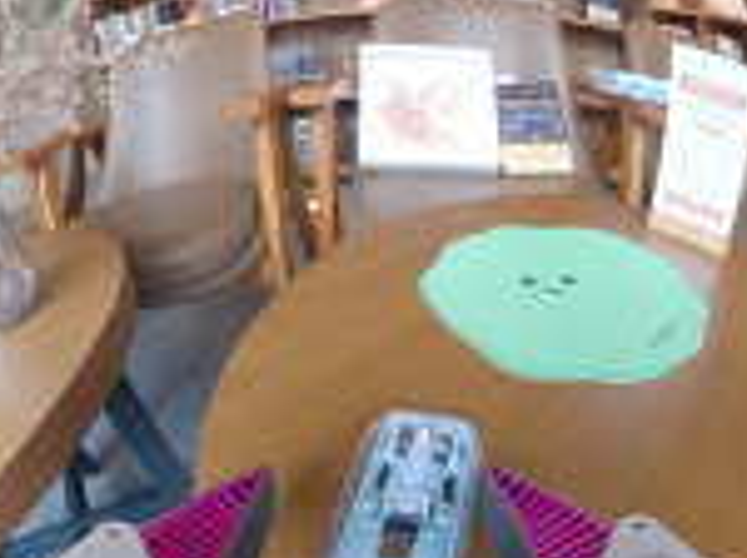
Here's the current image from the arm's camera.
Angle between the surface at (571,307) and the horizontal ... 1°
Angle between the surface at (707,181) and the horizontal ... 89°
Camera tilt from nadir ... 57°
